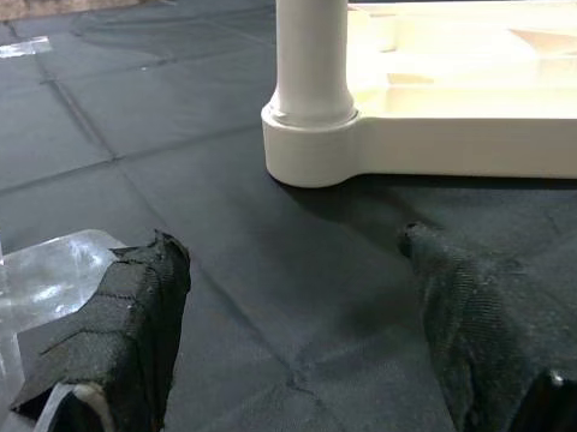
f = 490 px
In this photo, of the spot at pixel x=271, y=366 and the spot at pixel x=505, y=179, the one closer to the camera is the spot at pixel x=271, y=366.
Between the spot at pixel x=470, y=137 and the spot at pixel x=118, y=424, the one more in the foreground is the spot at pixel x=118, y=424.
As the crow flies, the spot at pixel x=271, y=366 to the spot at pixel x=505, y=179 is eighteen centimetres.
In this image, the depth of the spot at pixel x=321, y=187 is roughly twenty-seven centimetres.
The estimated depth of the spot at pixel x=7, y=264 from the camera is twenty-two centimetres.
The distance separating the spot at pixel x=321, y=187 and the spot at pixel x=118, y=424 is roughly twenty-one centimetres.
In camera coordinates, the spot at pixel x=521, y=394 has a depth of seven centimetres.
